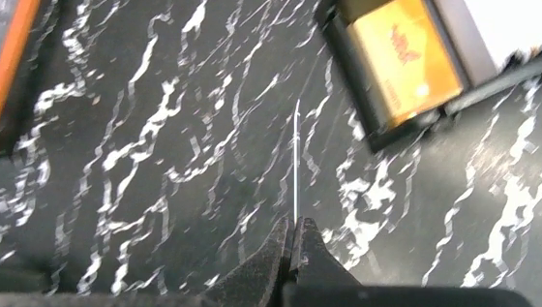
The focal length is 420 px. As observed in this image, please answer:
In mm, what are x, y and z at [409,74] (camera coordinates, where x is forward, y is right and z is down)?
(320, 108, -62)

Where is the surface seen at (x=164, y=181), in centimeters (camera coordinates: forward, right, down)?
(41.3, -10.0, 2.7)

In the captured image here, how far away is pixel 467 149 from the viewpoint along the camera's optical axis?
31.0cm

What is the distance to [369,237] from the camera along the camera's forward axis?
33.5 centimetres

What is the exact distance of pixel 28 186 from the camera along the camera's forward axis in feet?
1.57

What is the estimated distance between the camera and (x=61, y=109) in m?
0.46

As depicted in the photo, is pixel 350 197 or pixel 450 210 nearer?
pixel 450 210

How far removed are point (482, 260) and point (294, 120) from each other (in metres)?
0.19

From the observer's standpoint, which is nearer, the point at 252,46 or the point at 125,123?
the point at 252,46

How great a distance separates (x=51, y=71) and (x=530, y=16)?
0.45m

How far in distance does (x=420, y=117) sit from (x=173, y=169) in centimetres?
24.5

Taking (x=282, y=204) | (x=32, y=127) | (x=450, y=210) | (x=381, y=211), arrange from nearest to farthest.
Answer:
(x=450, y=210), (x=381, y=211), (x=282, y=204), (x=32, y=127)

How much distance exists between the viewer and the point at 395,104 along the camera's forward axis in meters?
0.32

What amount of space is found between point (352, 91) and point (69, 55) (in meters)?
0.31

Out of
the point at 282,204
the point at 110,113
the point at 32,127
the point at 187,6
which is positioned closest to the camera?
the point at 282,204

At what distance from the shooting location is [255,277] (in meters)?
0.09

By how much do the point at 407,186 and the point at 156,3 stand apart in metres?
0.29

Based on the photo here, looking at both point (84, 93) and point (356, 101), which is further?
point (84, 93)

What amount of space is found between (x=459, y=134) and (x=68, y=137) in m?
0.38

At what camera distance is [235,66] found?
0.39m

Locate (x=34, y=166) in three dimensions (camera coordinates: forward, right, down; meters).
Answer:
(0.476, -0.251, 0.014)

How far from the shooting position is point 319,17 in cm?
31.8

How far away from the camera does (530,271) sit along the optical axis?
0.29 meters
